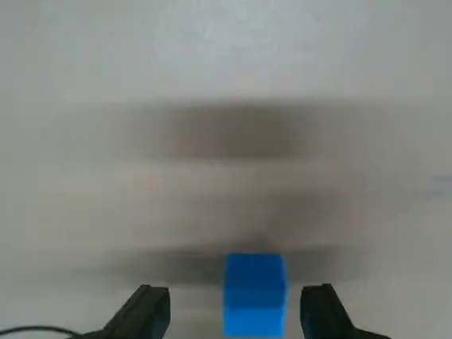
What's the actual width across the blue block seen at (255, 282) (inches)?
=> Approximately 1.3 in.
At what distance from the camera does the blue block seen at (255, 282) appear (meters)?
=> It's roughly 0.170 m from the lens.
